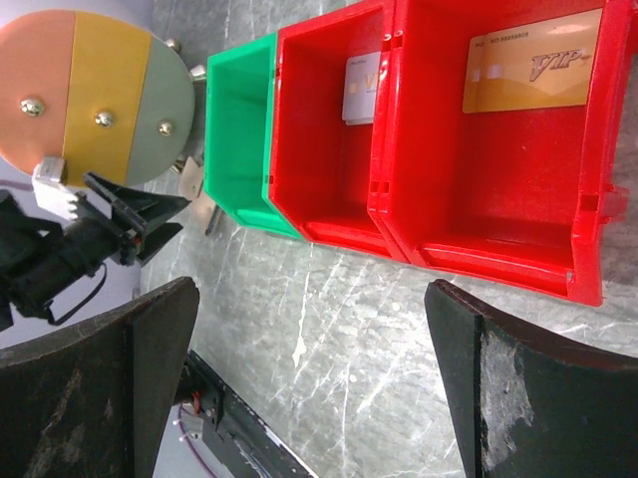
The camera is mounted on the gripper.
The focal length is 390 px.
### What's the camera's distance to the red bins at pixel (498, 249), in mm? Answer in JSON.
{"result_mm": 246}

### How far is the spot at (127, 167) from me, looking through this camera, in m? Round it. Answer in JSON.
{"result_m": 0.56}

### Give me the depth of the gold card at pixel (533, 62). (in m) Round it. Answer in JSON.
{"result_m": 0.25}

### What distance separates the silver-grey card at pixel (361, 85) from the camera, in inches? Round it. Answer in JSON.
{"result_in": 13}

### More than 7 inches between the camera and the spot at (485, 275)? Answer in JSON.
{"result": true}

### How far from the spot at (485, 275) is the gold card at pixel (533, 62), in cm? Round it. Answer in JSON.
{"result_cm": 14}

